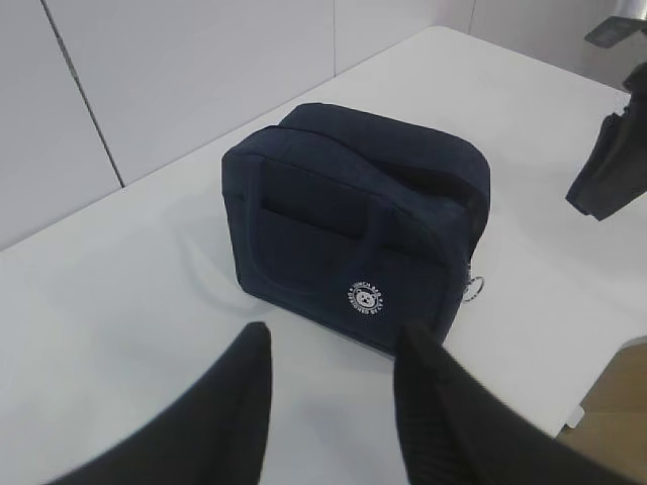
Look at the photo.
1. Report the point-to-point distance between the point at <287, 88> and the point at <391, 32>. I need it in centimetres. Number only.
24.6
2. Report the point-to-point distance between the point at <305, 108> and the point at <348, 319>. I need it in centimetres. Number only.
19.7
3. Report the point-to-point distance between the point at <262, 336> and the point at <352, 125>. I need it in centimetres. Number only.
32.8
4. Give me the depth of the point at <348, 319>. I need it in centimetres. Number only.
46.5
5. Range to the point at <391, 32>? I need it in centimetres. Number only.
89.3
